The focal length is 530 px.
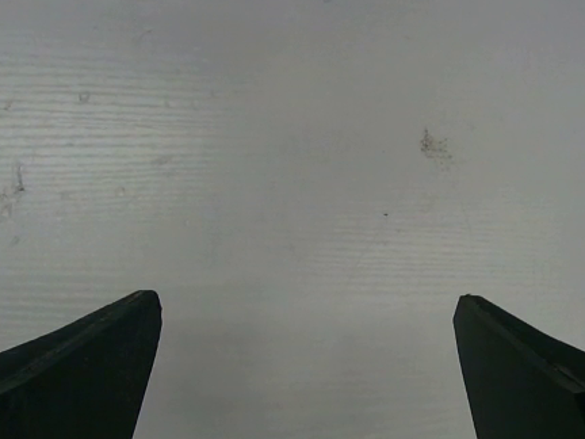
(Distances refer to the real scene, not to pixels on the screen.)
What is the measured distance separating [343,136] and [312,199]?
1.38 inches

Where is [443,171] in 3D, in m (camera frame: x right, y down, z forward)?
(0.078, -0.025, 0.270)

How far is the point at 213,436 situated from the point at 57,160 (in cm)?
13.9

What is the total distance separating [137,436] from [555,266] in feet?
0.755

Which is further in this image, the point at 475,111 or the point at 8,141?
the point at 475,111

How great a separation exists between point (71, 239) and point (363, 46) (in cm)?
16.3

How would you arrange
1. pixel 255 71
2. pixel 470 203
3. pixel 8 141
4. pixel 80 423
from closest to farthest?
pixel 80 423
pixel 8 141
pixel 255 71
pixel 470 203

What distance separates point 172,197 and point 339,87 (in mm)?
96

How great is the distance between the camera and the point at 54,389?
0.095 metres

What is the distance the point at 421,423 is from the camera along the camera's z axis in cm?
26.0

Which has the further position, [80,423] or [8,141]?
[8,141]

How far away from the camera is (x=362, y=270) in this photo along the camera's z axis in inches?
10.14

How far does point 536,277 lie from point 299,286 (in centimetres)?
13.3

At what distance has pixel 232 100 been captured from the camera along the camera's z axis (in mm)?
248

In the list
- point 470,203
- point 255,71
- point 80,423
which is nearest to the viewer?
point 80,423

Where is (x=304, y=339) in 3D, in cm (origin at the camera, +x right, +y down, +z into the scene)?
(0.6, 5.7, 24.9)

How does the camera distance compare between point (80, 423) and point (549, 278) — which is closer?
point (80, 423)

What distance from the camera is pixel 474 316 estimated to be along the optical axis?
0.126 metres

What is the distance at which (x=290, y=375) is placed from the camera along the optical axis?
0.810 ft

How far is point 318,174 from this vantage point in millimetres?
256

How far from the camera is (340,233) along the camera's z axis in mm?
256

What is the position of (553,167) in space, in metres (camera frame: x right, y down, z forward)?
(0.144, -0.029, 0.285)

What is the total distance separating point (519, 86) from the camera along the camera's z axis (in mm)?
282
